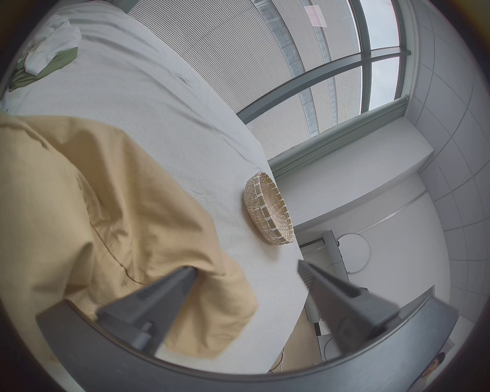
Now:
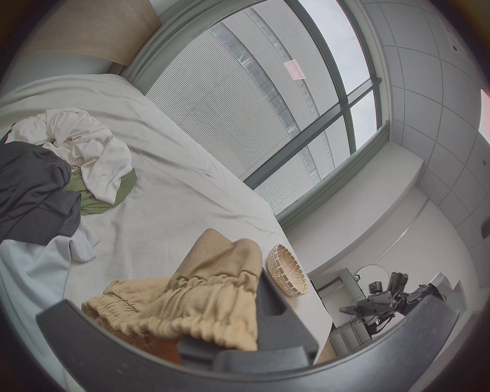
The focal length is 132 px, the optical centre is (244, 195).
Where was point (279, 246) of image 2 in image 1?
[264, 177]
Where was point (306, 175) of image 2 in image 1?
[308, 120]
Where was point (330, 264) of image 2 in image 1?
[315, 222]
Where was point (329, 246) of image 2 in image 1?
[318, 203]
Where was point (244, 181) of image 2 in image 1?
[236, 113]
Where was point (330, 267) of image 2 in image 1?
[315, 226]
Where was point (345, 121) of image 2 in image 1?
[363, 73]
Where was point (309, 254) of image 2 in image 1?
[296, 208]
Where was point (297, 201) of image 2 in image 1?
[293, 148]
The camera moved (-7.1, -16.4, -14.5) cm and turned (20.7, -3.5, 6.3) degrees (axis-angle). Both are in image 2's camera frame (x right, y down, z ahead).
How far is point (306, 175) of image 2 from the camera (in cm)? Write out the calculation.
Match in image 1: (308, 120)
Lens distortion: too large to triangulate
Depth ≈ 162.4 cm
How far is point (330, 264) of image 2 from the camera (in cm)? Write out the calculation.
Match in image 1: (315, 222)
Lens distortion: too large to triangulate
Depth ≈ 168.9 cm
